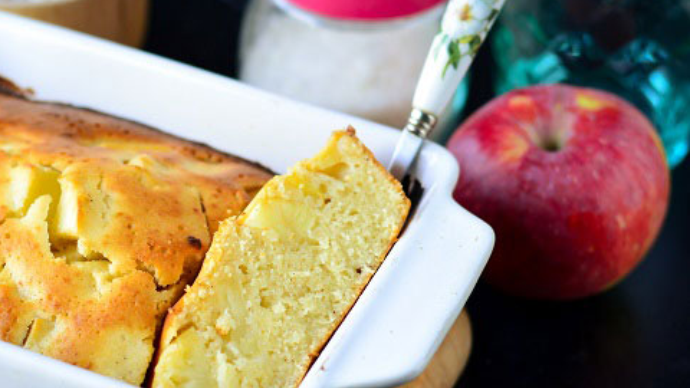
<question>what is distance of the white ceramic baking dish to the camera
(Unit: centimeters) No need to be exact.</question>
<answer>It's about 52 centimeters away.</answer>
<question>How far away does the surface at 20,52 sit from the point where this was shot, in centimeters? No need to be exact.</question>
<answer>Maybe 64 centimeters.</answer>
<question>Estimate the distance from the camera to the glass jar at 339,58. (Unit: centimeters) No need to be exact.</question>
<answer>The depth is 69 centimeters.</answer>
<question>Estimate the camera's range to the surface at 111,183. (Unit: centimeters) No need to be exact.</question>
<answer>58 centimeters from the camera.</answer>
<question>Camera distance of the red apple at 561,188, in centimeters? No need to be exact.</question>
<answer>Estimated at 63 centimeters.</answer>
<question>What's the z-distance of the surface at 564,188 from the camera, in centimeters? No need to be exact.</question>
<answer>The camera is 63 centimeters from the surface at 564,188.</answer>
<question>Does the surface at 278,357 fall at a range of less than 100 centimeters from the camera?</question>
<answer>yes</answer>
